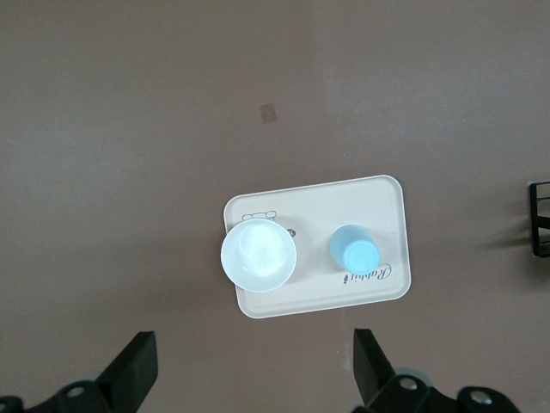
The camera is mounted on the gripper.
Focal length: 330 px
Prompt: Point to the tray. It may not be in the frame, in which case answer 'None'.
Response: (387, 198)

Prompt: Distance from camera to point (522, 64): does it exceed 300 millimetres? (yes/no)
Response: yes

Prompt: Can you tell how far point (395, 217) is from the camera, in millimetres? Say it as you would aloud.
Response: five hundred seventy-six millimetres

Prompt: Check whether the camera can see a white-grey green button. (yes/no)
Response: no

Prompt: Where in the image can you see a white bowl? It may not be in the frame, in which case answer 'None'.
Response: (259, 255)

